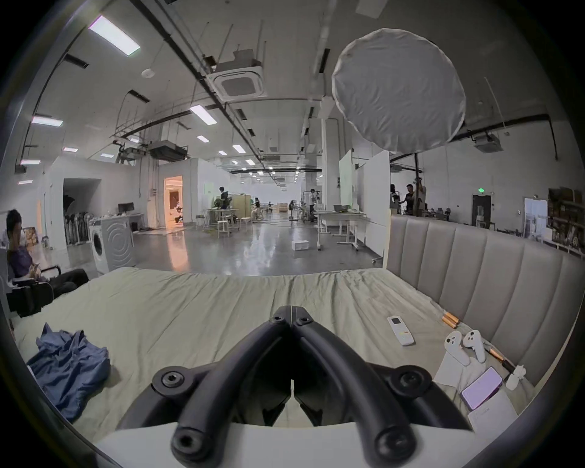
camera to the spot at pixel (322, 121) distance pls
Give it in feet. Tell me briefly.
Close to 18.2 feet.

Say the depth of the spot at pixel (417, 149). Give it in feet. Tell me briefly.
The depth is 2.8 feet.

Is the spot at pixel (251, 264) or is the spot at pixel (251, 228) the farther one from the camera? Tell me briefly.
The spot at pixel (251, 228), it's more distant.

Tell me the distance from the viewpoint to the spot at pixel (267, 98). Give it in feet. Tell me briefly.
Its depth is about 16.6 feet.

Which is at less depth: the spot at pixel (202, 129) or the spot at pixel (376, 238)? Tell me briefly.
I'd say the spot at pixel (376, 238).

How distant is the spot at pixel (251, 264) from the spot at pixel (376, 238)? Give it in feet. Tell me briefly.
Estimated: 7.1 feet.

